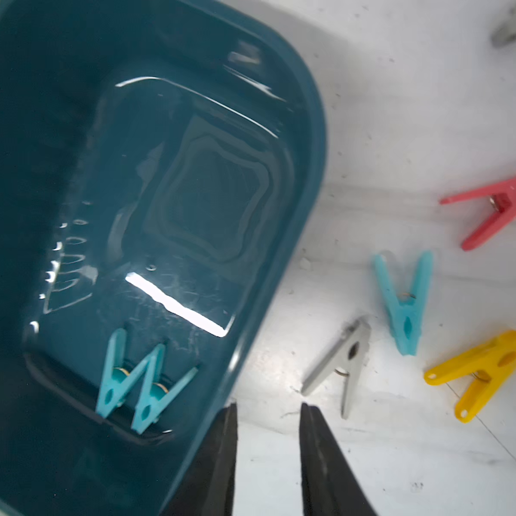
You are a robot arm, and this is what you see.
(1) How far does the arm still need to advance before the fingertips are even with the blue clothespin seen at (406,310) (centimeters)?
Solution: 7.1 cm from the fingertips.
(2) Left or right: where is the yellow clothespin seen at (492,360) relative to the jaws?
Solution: I'd say right.
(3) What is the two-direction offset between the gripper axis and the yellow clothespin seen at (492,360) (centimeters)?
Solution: In the gripper's own frame, pointing the fingers straight at the yellow clothespin seen at (492,360) calls for a shift of 12.0 cm to the right and 2.9 cm down.
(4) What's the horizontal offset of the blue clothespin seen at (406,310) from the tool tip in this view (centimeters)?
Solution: For the blue clothespin seen at (406,310): 7.5 cm to the right.
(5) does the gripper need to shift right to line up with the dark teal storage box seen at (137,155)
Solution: No
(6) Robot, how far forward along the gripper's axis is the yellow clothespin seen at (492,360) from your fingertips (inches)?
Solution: I'd say 2.2 in.
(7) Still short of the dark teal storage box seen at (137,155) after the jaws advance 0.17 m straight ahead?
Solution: No
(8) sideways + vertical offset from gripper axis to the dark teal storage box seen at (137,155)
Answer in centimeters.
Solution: In the tool frame, pointing the fingers straight at the dark teal storage box seen at (137,155) calls for a shift of 8.7 cm to the left and 6.0 cm up.
